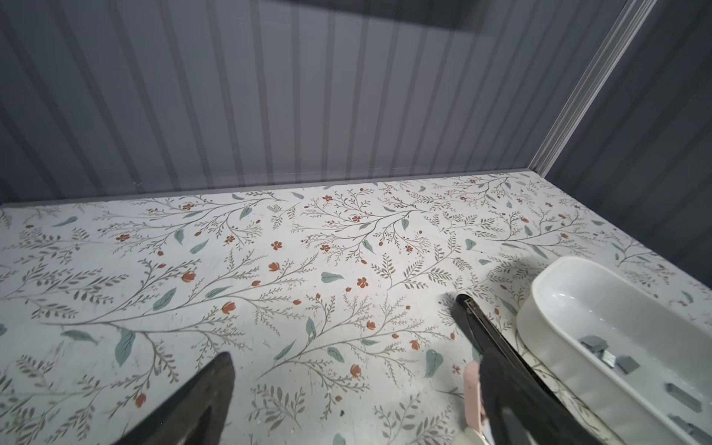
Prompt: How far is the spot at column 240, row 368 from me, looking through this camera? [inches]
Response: 10.1

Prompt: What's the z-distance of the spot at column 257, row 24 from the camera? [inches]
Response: 14.5

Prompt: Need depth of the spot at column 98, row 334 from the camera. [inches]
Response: 10.3

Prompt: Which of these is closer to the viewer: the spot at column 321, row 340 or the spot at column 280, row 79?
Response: spot at column 321, row 340

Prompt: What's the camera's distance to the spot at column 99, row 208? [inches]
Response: 15.5

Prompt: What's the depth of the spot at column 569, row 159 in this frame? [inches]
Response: 27.1

